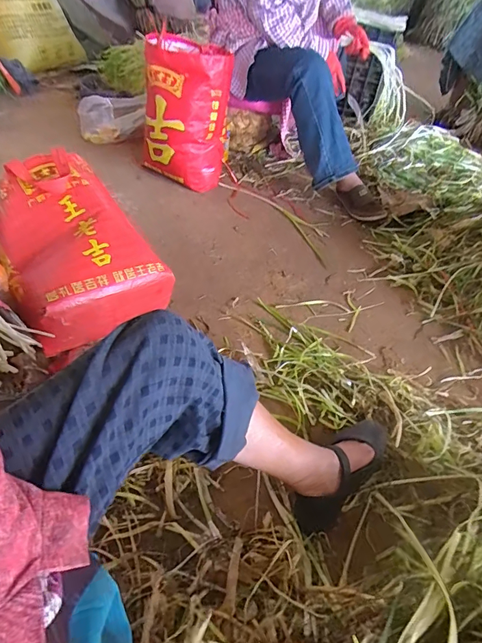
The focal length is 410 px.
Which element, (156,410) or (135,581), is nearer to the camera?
(156,410)

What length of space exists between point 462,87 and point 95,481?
2188mm

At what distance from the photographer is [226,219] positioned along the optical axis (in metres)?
1.227

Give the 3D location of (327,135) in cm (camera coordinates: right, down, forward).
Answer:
(25.5, -54.8, 120.6)

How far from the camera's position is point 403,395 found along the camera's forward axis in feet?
2.705

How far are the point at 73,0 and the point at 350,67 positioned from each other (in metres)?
1.367

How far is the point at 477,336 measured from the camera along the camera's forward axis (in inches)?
38.38

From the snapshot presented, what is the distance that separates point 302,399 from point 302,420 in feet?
0.166

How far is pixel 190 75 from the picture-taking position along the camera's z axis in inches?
44.38

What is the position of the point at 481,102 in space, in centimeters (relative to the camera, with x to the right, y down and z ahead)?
(105.9, -96.2, 180.3)

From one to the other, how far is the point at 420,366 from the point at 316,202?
26.61 inches

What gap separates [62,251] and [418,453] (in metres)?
0.760

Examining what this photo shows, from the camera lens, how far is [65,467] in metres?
0.364

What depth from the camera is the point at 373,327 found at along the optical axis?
98.8 cm

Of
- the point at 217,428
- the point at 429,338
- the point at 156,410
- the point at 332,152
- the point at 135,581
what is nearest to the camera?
the point at 156,410

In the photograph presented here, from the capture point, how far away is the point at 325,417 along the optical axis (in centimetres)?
78.9

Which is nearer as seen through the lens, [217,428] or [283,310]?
[217,428]

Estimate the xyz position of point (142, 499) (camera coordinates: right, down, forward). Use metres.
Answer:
(-0.155, 0.280, 0.646)

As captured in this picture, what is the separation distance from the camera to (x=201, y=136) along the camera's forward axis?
1.236 metres

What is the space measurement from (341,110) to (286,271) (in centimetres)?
112.0

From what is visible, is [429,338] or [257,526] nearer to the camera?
[257,526]

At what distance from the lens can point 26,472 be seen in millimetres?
362

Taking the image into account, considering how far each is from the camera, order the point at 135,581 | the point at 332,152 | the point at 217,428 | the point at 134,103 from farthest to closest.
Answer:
the point at 134,103 → the point at 332,152 → the point at 135,581 → the point at 217,428
